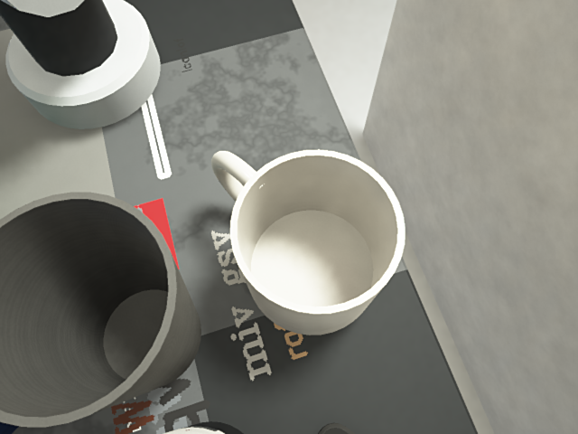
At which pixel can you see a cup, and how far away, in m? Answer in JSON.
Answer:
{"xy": [87, 309], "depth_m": 0.241}

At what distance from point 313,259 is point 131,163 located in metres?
0.142

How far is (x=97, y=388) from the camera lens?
213 millimetres

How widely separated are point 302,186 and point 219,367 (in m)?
0.114

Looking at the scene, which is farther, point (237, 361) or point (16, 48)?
point (16, 48)

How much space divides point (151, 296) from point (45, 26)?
0.166 meters

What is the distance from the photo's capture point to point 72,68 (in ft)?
0.936

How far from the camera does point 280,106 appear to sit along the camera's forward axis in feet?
1.057

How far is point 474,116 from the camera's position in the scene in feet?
2.195

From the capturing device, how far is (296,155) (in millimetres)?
222

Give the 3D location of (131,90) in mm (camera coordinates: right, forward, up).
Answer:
(-106, 301, 85)

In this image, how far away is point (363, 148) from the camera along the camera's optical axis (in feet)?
3.918

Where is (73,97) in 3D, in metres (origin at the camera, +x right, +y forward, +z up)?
(-0.138, 0.285, 0.076)

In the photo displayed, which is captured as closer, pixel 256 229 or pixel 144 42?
pixel 256 229

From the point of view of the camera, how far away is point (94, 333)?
0.250 meters

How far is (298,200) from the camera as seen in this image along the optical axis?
0.270 m

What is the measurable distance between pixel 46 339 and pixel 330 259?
6.18 inches

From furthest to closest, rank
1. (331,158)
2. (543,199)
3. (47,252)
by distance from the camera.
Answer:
1. (543,199)
2. (331,158)
3. (47,252)
